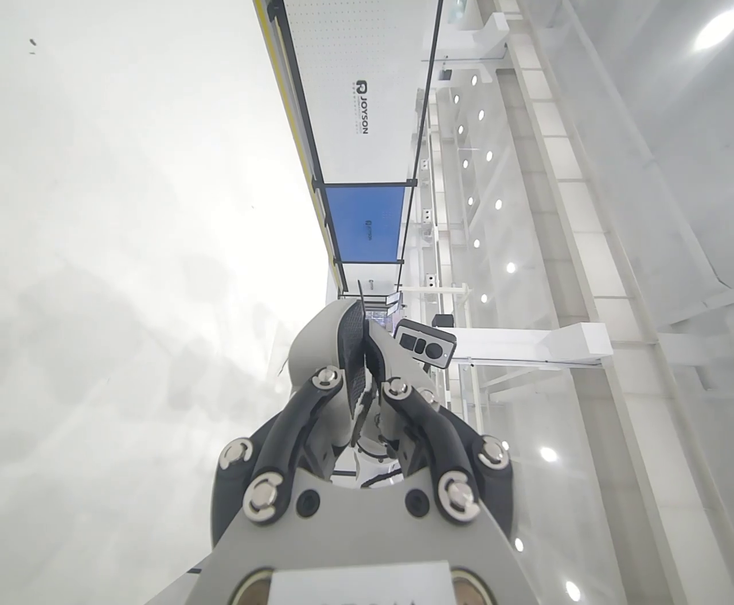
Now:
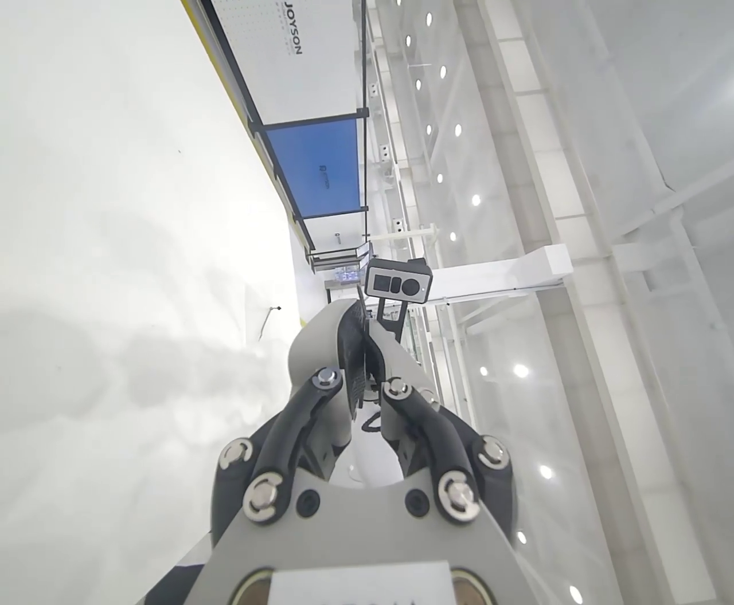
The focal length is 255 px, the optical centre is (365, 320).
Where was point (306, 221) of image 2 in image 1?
[344, 265]
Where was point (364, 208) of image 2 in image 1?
[400, 261]
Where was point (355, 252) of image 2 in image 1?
[385, 299]
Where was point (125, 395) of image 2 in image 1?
[162, 403]
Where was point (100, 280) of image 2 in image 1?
[172, 301]
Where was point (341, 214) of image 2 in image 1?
[378, 263]
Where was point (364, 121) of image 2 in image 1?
[412, 189]
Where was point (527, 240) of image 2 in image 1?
[563, 314]
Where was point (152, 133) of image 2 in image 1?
[240, 191]
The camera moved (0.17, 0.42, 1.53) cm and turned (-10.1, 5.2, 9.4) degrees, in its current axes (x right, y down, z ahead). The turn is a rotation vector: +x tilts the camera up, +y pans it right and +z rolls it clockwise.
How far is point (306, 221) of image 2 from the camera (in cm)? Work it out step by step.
Match in image 1: (344, 265)
Lens distortion: small
With the camera's turn undone = (344, 265) rotated by (10.1, -5.2, -9.4) degrees = (305, 221)
Parallax in x = 305 − 306 = -1 px, too small to triangulate
Depth ≈ 364.6 cm
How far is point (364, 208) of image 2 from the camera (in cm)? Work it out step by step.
Match in image 1: (400, 261)
Lens distortion: small
With the camera's turn undone = (400, 261) rotated by (10.1, -5.2, -9.4) degrees = (364, 208)
Parallax in x = 364 − 364 = 0 px, too small to triangulate
Depth ≈ 353.1 cm
